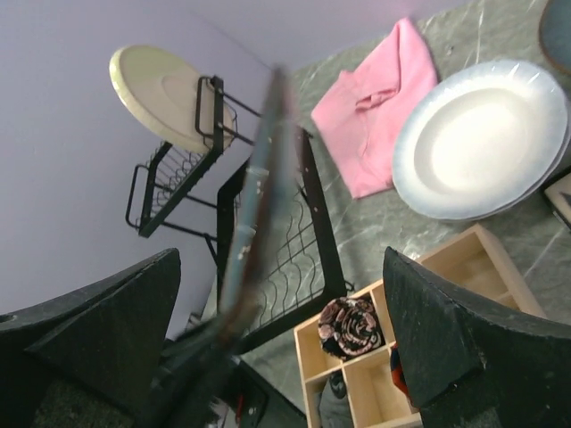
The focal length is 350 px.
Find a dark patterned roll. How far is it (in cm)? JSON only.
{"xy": [350, 330], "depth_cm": 46.9}
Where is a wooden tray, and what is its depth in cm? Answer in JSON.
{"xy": [473, 259], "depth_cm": 41.9}
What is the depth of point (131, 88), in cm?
47.1
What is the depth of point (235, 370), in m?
0.672
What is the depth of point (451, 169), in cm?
46.3
